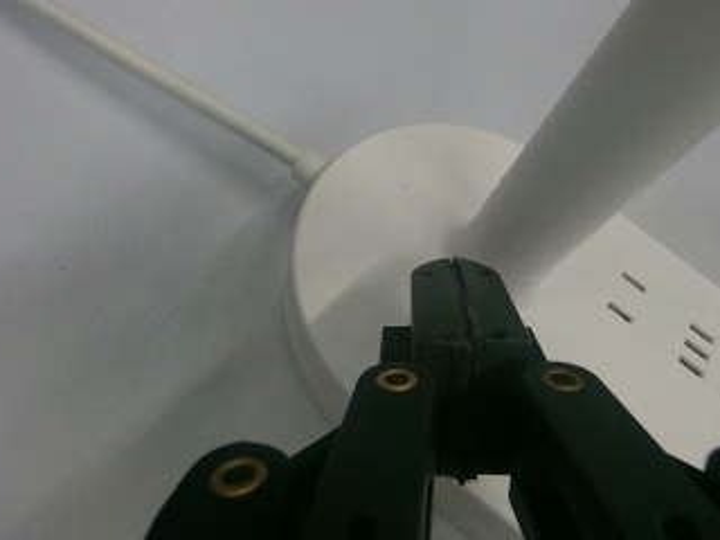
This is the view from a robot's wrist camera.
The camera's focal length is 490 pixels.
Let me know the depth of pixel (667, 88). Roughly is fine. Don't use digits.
six centimetres
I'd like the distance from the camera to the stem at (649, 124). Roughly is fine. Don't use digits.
seven centimetres
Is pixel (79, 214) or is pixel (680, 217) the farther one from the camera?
pixel (680, 217)
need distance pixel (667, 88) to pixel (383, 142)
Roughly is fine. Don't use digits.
nine centimetres
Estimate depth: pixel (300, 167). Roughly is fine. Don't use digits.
fifteen centimetres
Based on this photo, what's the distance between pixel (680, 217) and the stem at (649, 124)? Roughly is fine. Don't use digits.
sixteen centimetres
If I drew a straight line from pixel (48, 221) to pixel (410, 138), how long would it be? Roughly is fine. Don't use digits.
ten centimetres
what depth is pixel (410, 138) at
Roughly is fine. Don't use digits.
fourteen centimetres
